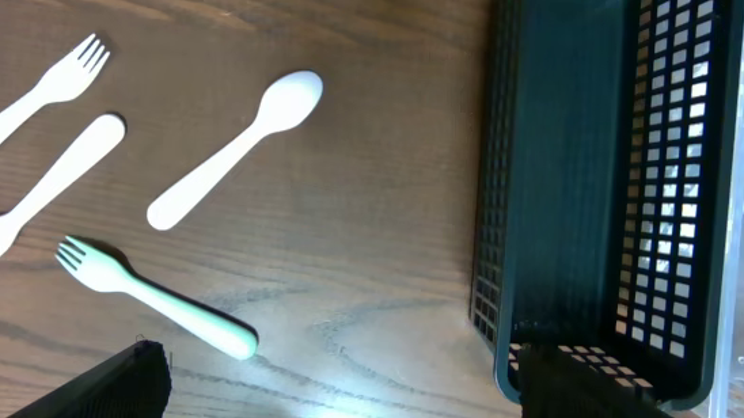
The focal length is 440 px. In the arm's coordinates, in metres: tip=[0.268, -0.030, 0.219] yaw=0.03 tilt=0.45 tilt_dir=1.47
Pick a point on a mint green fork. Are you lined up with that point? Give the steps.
Mint green fork: at (91, 265)
Going straight down, the gripper lands at: (315, 253)
Error right in the picture ≈ -0.157 m
Error up in the picture ≈ -0.008 m
Picture right, in the arm's axes = (cos(yaw), sin(yaw)) = (cos(0.03), sin(0.03)) = (1.000, 0.030)
Picture up, in the arm's axes = (-sin(yaw), cos(yaw)) = (-0.030, 1.000)
Move = error right × picture right + error up × picture up = -0.157 × (1.000, 0.030) + (-0.008) × (-0.030, 1.000) = (-0.157, -0.013) m
Target = tip + move = (0.268, -0.030) + (-0.157, -0.013) = (0.111, -0.043) m
Distance to move = √((-0.157)² + (-0.013)²) = 0.158 m
Lined up (within 0.02 m)? 0.158 ≥ 0.02, so no
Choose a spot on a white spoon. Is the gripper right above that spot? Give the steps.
White spoon: at (293, 94)
Going straight down, the gripper lands at: (315, 253)
Error right in the picture ≈ -0.016 m
Error up in the picture ≈ 0.115 m
Picture right, in the arm's axes = (cos(yaw), sin(yaw)) = (cos(0.03), sin(0.03)) = (1.000, 0.030)
Picture up, in the arm's axes = (-sin(yaw), cos(yaw)) = (-0.030, 1.000)
Move = error right × picture right + error up × picture up = -0.016 × (1.000, 0.030) + 0.115 × (-0.030, 1.000) = (-0.019, 0.115) m
Target = tip + move = (0.268, -0.030) + (-0.019, 0.115) = (0.249, 0.085) m
Distance to move = √((-0.019)² + 0.115²) = 0.117 m
Lined up (within 0.02 m)? 0.117 ≥ 0.02, so no
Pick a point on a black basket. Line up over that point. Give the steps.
Black basket: at (615, 57)
Going straight down, the gripper lands at: (315, 253)
Error right in the picture ≈ 0.225 m
Error up in the picture ≈ 0.148 m
Picture right, in the arm's axes = (cos(yaw), sin(yaw)) = (cos(0.03), sin(0.03)) = (1.000, 0.030)
Picture up, in the arm's axes = (-sin(yaw), cos(yaw)) = (-0.030, 1.000)
Move = error right × picture right + error up × picture up = 0.225 × (1.000, 0.030) + 0.148 × (-0.030, 1.000) = (0.221, 0.155) m
Target = tip + move = (0.268, -0.030) + (0.221, 0.155) = (0.489, 0.125) m
Distance to move = √(0.221² + 0.155²) = 0.270 m
Lined up before the move (within 0.02 m)? 0.270 ≥ 0.02, so no
